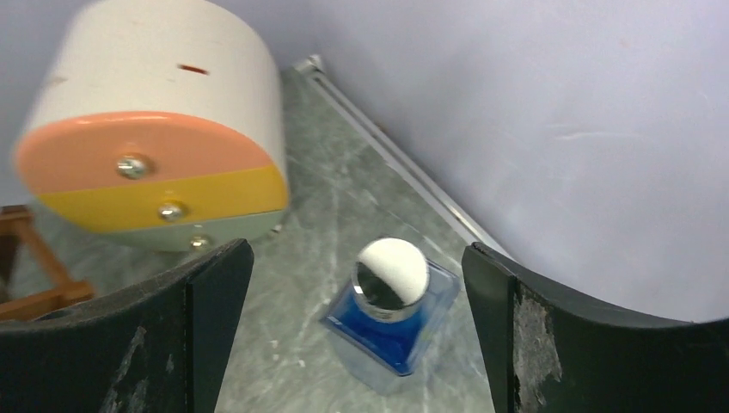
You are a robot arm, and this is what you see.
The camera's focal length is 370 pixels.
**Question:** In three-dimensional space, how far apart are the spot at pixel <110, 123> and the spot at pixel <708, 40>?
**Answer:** About 413 millimeters

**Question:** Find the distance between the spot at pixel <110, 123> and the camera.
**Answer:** About 282 millimeters

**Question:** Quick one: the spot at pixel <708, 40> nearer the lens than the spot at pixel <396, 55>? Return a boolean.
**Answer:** True

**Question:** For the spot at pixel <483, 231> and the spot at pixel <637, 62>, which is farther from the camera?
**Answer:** The spot at pixel <483, 231>

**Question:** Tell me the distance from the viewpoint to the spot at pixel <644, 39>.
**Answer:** About 255 millimeters

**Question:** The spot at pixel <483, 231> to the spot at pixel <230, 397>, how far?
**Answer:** About 380 millimeters

